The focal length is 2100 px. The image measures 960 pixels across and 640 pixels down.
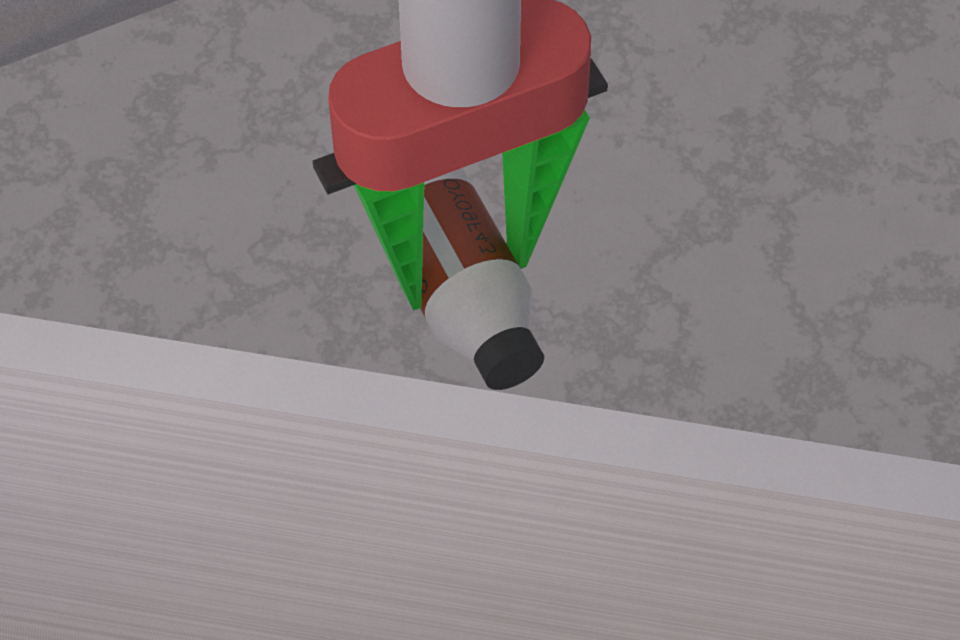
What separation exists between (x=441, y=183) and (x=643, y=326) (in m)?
1.00

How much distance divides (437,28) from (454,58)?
0.057 ft

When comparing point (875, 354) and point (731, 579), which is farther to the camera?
point (875, 354)

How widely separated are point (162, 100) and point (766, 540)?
151.5 cm

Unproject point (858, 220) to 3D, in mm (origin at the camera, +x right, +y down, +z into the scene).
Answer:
(367, -96, 2037)

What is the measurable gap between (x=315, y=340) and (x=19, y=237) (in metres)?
0.31

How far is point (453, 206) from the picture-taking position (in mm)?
983

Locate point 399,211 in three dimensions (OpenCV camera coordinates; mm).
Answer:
(-34, -46, 898)

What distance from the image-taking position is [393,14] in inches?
85.79

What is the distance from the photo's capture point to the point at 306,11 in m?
2.18

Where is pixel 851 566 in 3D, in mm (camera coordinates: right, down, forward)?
(123, 82, 696)

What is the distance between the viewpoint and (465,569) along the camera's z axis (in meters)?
0.75

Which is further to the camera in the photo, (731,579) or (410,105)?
(410,105)

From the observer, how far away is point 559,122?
88.0 cm

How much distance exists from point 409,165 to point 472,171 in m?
1.22

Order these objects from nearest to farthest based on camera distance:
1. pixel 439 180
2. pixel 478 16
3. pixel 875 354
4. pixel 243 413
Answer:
1. pixel 243 413
2. pixel 478 16
3. pixel 439 180
4. pixel 875 354

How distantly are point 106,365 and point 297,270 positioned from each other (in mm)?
1320

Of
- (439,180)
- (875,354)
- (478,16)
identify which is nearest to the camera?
(478,16)

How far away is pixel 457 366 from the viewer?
1.95 metres

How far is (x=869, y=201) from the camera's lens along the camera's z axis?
6.722ft

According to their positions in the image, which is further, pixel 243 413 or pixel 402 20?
pixel 402 20

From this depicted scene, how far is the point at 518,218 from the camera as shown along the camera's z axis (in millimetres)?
961

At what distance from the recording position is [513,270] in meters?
0.97
